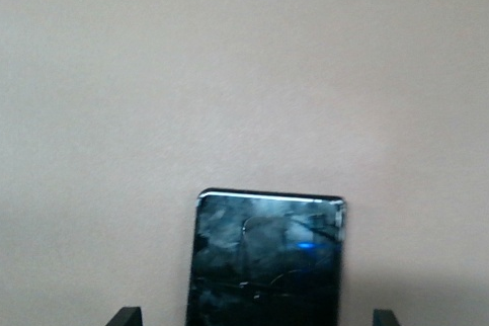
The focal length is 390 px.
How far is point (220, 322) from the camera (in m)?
0.191
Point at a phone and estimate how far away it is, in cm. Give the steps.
Pixel: (265, 270)
Edge pixels: (188, 302), (337, 312)
Size in pixels = √((337 - 188)² + (312 - 302)²) = 149 px
Real size ≈ 7.4 cm
Distance from the camera = focal length × real size / size in pixels = 390 × 7.4 / 149 = 19.4 cm
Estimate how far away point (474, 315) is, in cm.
19.0
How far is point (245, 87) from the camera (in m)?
0.208
